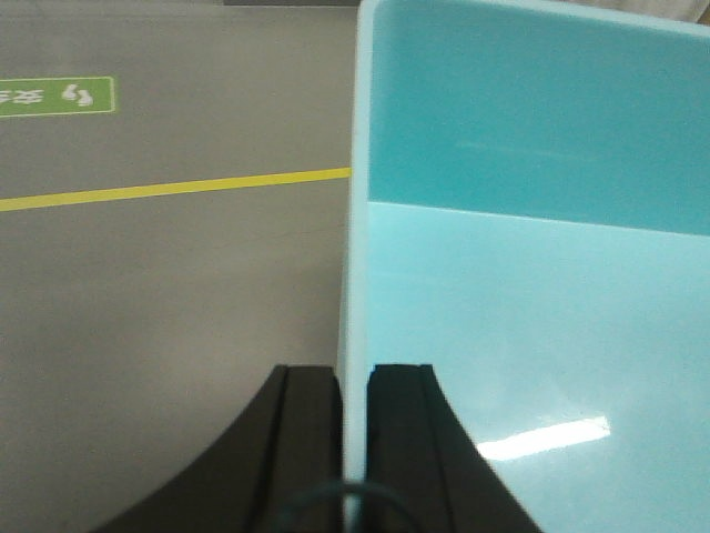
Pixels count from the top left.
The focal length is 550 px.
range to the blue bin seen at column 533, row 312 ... 23 cm.
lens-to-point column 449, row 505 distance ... 7 cm.
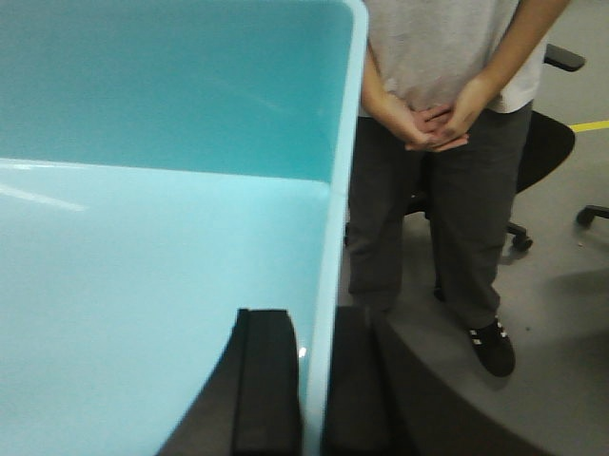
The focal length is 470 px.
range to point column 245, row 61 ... 23 cm.
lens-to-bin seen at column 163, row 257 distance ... 25 cm.
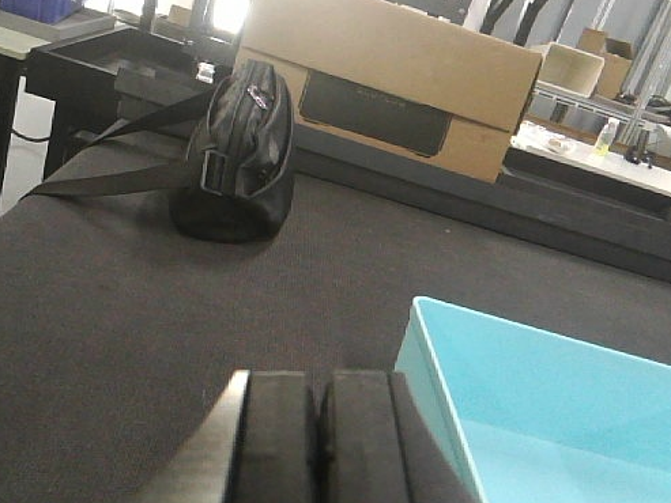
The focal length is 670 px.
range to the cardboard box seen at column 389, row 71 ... 103 cm.
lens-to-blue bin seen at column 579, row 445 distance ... 61 cm.
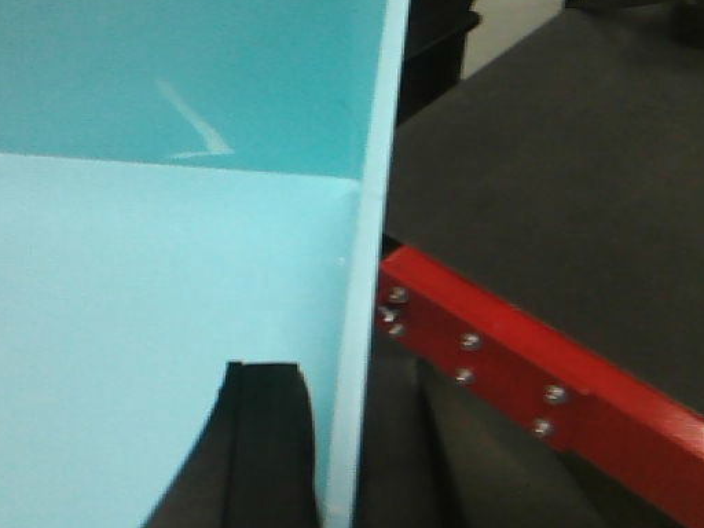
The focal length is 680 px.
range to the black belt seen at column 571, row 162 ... 70 cm.
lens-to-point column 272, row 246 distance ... 22 cm.
